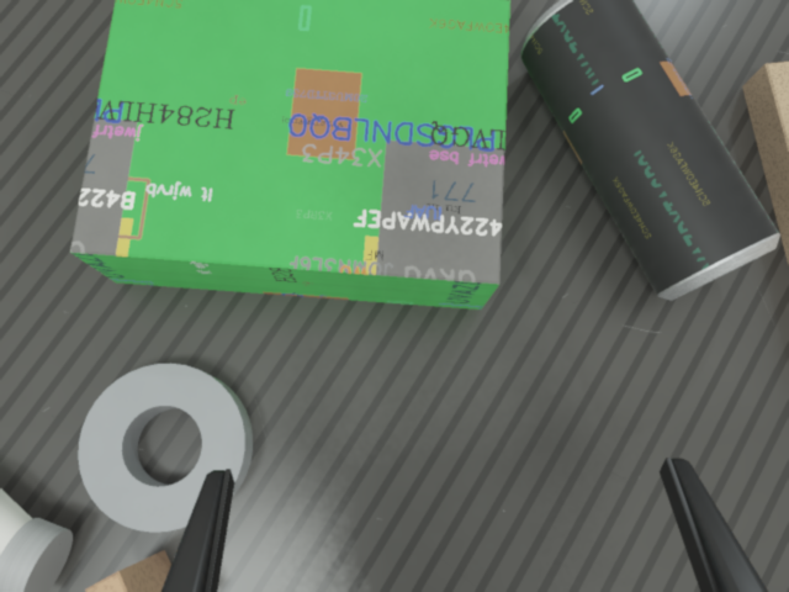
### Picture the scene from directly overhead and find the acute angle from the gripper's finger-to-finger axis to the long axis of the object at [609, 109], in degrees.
65

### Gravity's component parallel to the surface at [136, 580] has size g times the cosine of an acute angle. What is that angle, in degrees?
0

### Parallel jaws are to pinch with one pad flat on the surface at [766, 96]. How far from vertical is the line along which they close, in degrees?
90

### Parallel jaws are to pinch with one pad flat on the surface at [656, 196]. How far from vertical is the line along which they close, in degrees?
43

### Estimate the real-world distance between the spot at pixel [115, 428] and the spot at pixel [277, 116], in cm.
14.2

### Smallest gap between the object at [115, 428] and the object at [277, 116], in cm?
3.6

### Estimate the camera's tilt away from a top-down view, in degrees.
13

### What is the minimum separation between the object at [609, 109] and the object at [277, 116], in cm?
1.0

